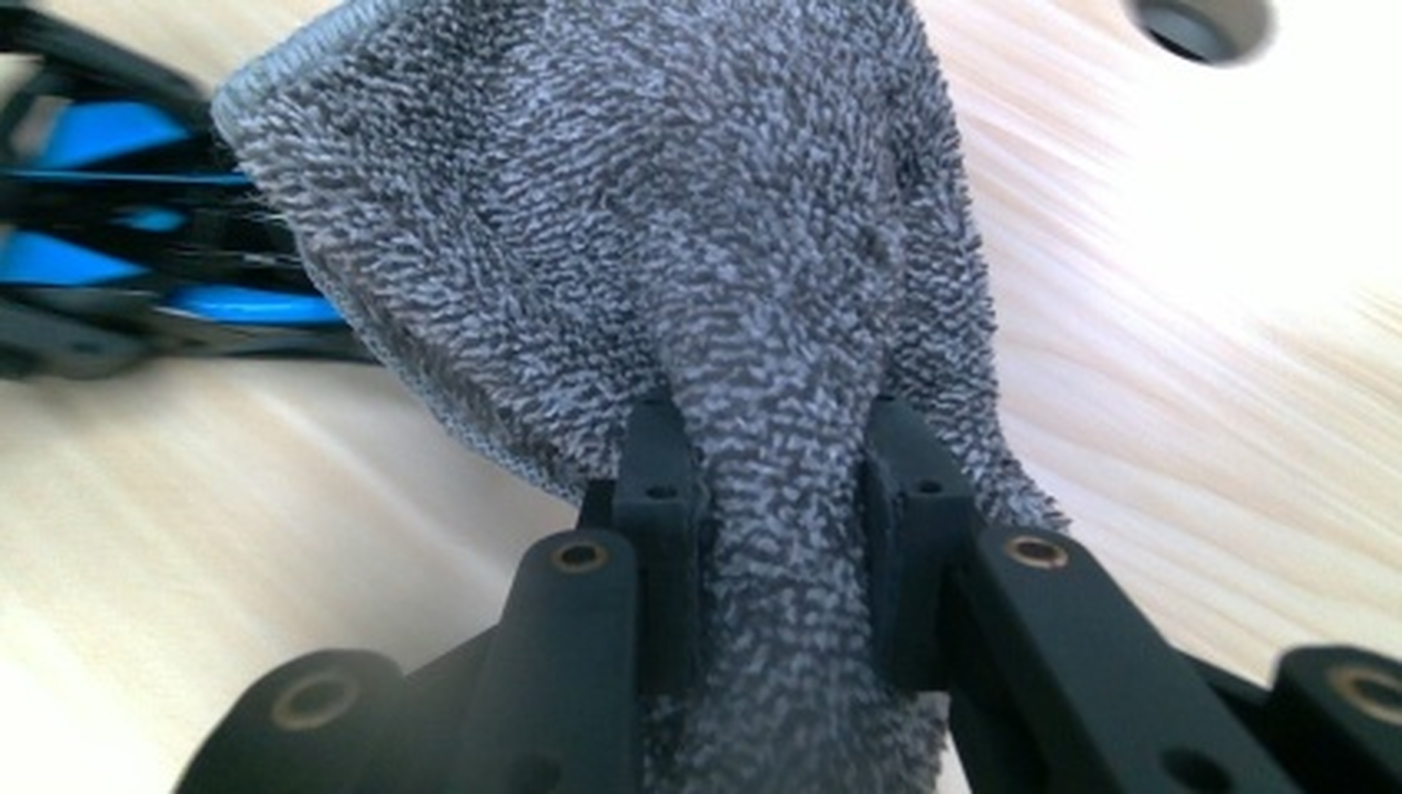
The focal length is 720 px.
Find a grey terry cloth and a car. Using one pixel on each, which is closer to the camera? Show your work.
Grey terry cloth: at (662, 233), depth ≈ 10.7 cm
Car: at (117, 249), depth ≈ 17.0 cm
Depths: 10.7 < 17.0
Closer: grey terry cloth
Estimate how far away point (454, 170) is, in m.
0.115
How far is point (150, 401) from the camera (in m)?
0.185
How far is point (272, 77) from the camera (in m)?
0.097
